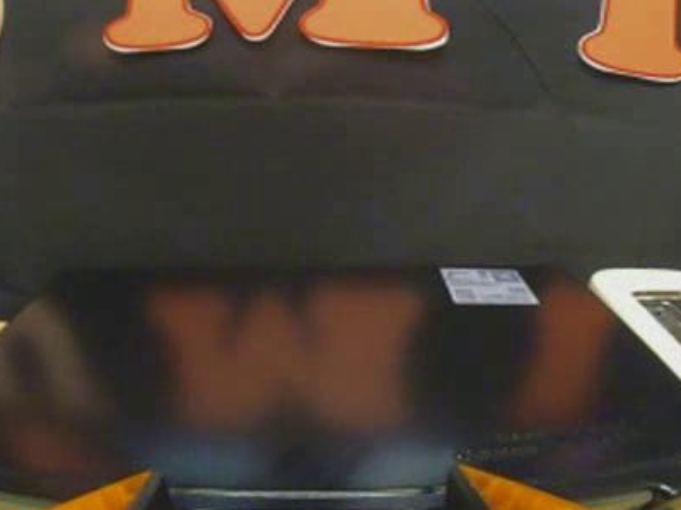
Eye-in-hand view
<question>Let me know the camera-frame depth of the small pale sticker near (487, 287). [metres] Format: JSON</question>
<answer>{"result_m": 0.319}</answer>
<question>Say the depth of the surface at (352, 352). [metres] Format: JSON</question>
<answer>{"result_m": 0.246}</answer>
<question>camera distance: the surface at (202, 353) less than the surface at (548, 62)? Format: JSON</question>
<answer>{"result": true}</answer>
